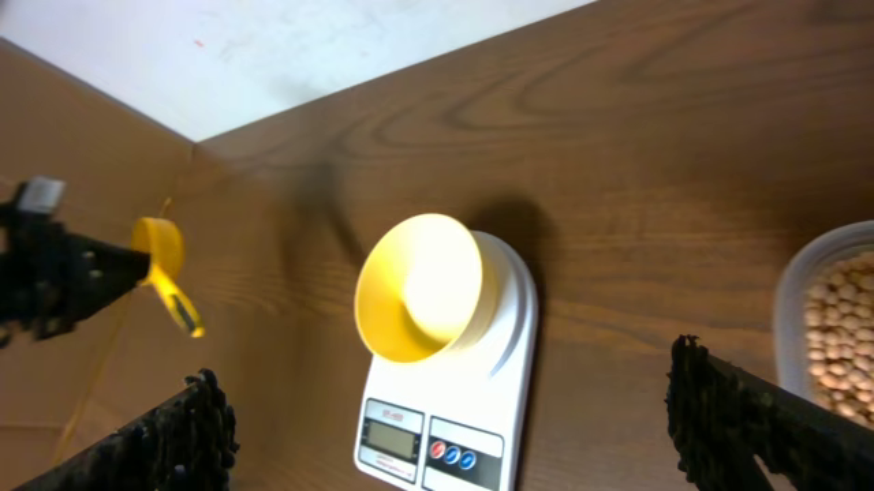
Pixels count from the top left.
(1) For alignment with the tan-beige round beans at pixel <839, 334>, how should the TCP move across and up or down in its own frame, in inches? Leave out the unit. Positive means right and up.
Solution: 7.5, -2.1
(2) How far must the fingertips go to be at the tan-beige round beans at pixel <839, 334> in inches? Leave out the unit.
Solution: 8.8
